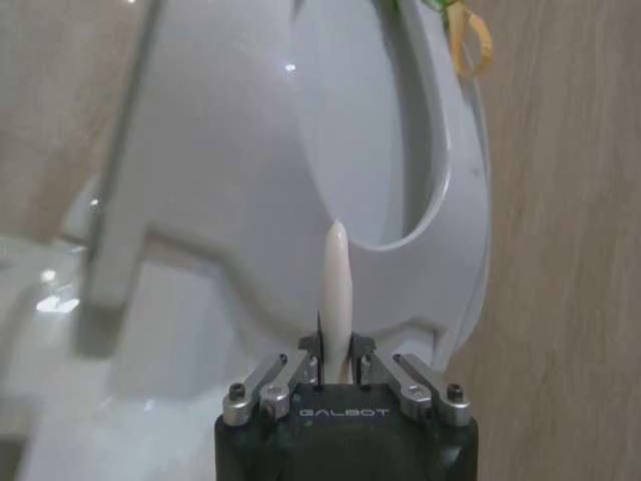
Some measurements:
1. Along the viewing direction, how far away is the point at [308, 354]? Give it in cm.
17.3 cm
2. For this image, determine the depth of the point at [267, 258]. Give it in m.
0.244 m
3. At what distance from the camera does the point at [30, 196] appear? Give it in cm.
43.2 cm
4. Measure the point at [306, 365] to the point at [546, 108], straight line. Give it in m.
0.728 m
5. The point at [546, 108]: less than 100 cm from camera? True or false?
true
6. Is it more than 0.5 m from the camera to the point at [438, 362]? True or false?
false
